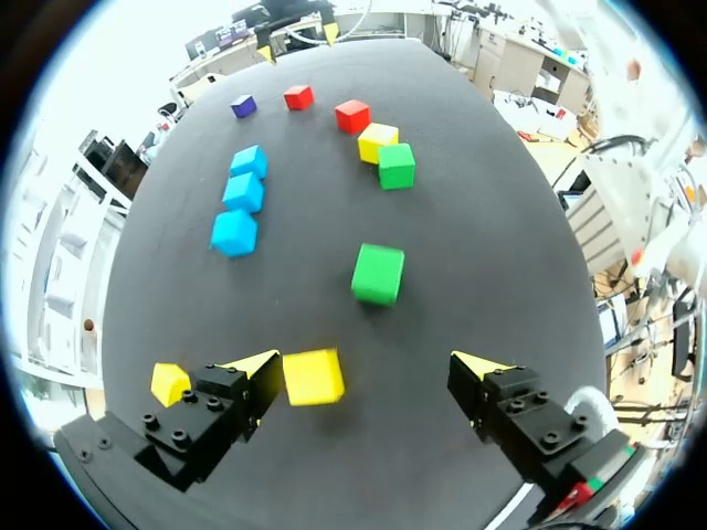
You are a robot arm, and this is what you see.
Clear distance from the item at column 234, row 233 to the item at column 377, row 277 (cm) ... 10.0
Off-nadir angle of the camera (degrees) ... 23
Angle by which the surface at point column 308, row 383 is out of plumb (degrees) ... 88
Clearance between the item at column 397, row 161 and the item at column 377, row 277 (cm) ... 7.2
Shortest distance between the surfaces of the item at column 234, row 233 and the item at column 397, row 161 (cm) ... 11.9
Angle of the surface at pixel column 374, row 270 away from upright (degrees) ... 90
